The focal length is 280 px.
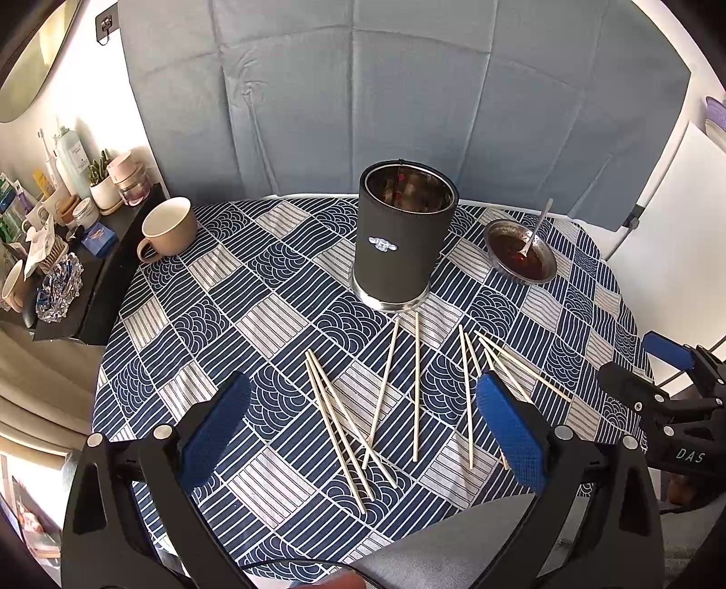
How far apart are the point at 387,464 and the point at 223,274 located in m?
0.34

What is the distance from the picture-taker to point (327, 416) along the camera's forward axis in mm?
290

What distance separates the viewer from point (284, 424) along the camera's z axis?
28.0 cm

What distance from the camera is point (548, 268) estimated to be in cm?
40.3

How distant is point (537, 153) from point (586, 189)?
7.79 inches

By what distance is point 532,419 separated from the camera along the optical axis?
0.235ft

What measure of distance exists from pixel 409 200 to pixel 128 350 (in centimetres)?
45.5

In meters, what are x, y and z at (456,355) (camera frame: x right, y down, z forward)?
(0.122, 0.078, 0.341)

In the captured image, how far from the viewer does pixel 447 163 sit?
0.44m

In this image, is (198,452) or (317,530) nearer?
(198,452)

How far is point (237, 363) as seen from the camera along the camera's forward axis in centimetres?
31.5

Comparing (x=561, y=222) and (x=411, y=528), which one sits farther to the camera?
(x=561, y=222)

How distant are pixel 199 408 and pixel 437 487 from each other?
280 mm

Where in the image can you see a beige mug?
(168, 229)

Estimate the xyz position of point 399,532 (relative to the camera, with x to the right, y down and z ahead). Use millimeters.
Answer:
(41, 252, 215)

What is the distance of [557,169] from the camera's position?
0.43 meters

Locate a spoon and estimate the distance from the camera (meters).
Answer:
(537,226), 0.436 meters

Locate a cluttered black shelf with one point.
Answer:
[68,253]

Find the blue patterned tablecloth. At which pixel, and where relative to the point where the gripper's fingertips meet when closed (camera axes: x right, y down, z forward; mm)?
(272, 317), offset (-117, -5, 226)

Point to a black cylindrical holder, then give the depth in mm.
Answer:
(401, 244), 278 mm

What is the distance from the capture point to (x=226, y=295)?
369 millimetres

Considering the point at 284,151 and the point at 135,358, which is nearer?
the point at 135,358
